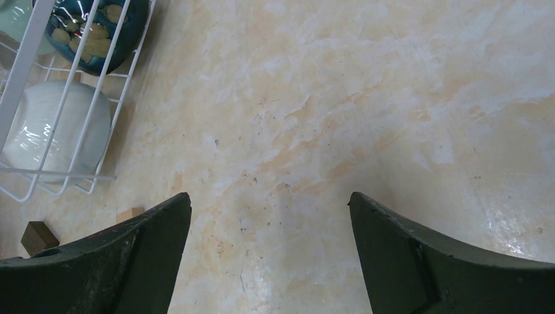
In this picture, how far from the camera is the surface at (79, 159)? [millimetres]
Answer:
Around 278 millimetres
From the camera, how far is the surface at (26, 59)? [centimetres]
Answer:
Around 21.6 centimetres
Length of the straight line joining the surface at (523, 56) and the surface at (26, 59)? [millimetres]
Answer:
Around 341 millimetres
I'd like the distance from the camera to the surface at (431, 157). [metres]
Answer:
Around 0.173 metres
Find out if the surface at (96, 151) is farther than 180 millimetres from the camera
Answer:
Yes
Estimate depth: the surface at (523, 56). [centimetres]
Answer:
Around 16.1 centimetres
